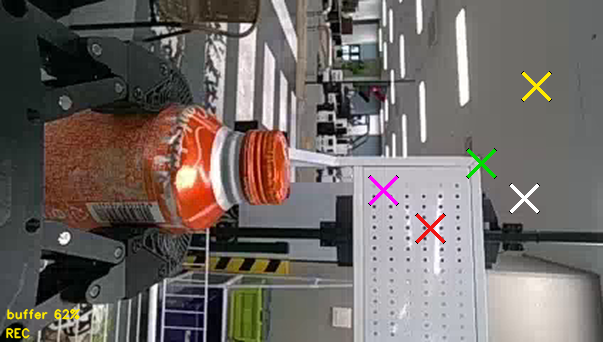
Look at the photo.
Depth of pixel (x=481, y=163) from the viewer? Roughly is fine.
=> I'd estimate 11 feet.
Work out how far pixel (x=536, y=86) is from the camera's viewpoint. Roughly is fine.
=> 8 feet, roughly.
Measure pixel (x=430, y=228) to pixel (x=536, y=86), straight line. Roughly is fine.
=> My estimate is 9 feet.
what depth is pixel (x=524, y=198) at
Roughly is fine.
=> Looks like 8 feet.
